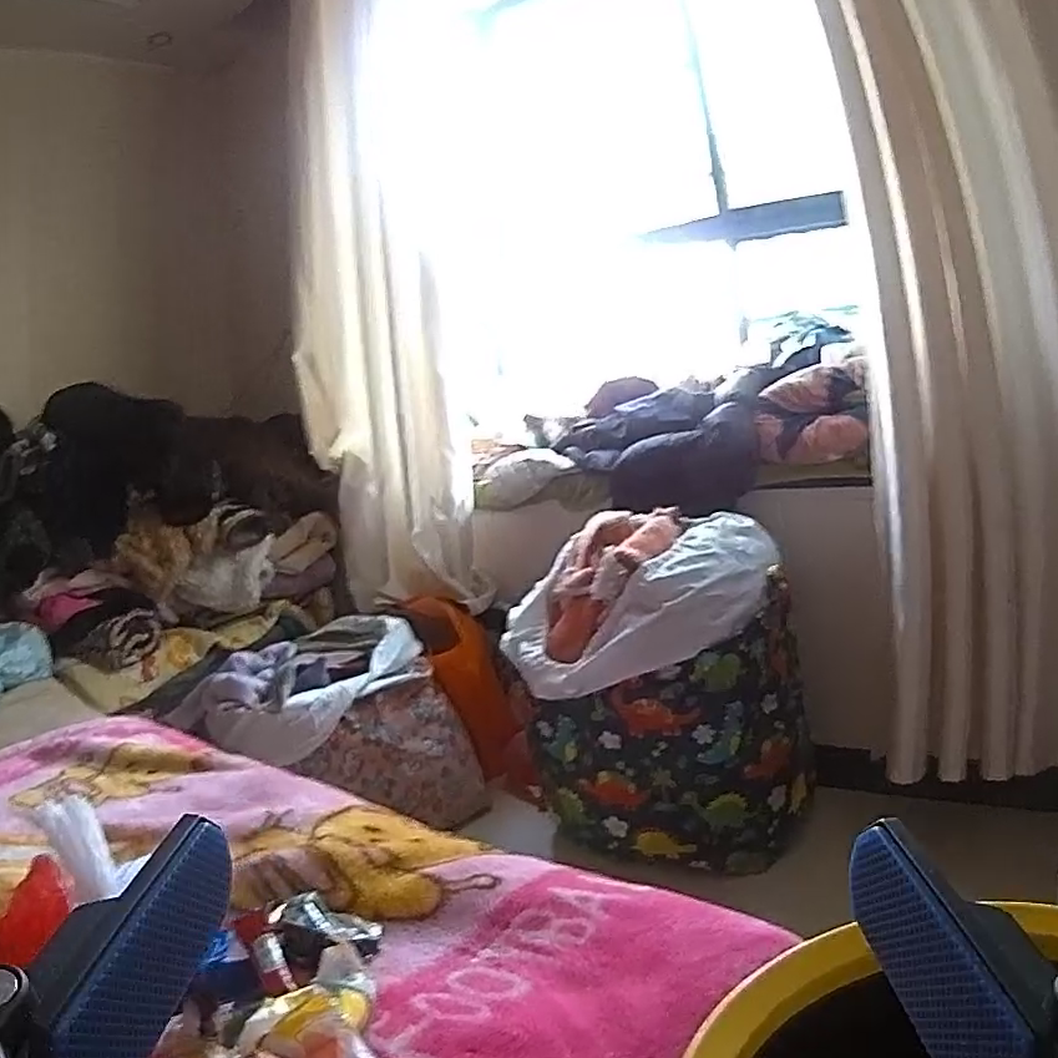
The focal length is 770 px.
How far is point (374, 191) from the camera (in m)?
1.740
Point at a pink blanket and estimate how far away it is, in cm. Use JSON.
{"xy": [543, 996], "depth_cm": 35.4}
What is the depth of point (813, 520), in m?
1.426
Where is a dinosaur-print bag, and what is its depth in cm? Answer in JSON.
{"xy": [688, 760], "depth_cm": 123.4}
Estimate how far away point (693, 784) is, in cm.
124.6
